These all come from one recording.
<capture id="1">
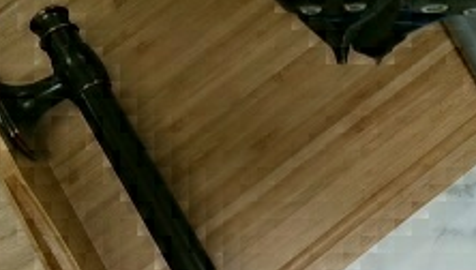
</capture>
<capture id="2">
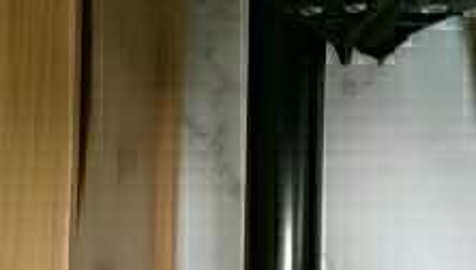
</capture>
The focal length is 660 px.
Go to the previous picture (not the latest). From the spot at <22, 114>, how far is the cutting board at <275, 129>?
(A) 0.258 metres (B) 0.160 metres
(B) 0.160 metres
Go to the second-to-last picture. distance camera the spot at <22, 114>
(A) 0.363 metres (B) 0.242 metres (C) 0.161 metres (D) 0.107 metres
(A) 0.363 metres
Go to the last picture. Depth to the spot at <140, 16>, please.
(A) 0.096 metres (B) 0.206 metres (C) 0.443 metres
(B) 0.206 metres
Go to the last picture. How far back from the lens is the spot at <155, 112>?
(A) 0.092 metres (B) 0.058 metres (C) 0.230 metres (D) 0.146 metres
(C) 0.230 metres
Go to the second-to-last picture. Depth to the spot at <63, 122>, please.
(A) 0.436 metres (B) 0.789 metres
(A) 0.436 metres
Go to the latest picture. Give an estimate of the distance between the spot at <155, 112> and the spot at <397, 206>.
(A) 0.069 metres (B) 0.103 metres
(B) 0.103 metres
